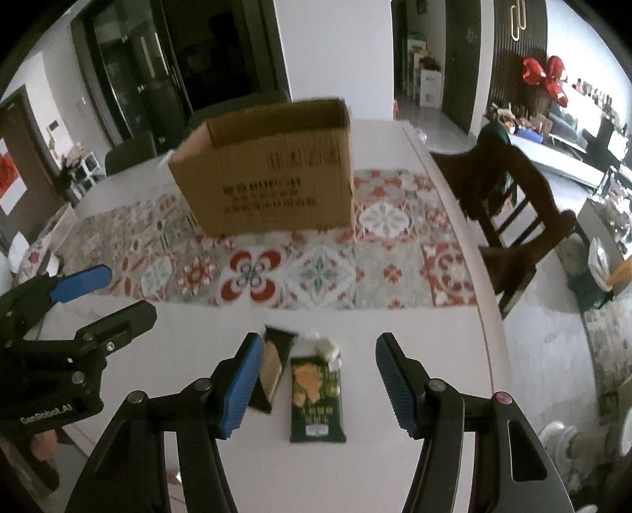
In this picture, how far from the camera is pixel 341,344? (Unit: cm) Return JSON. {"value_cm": 24.7}
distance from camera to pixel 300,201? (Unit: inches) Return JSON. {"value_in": 11.8}
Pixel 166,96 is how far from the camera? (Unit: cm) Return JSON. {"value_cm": 110.9}
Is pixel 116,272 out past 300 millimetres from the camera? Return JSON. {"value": true}
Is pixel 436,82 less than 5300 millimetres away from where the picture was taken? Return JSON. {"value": true}
